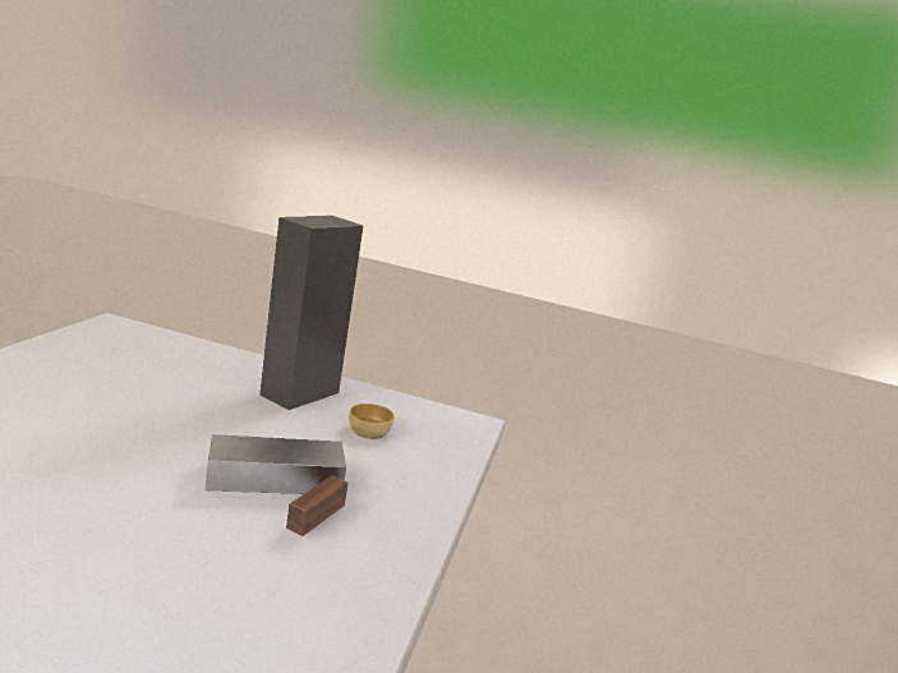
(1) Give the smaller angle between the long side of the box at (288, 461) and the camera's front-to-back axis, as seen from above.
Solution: 73°
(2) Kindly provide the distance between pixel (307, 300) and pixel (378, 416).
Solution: 18.5 cm
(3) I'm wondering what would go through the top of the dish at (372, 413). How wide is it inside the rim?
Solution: 5.6 cm
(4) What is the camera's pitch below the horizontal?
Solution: 18°
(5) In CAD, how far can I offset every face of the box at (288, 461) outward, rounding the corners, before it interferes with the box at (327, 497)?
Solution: 0.8 cm
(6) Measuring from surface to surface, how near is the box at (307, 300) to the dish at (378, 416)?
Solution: 7.5 cm
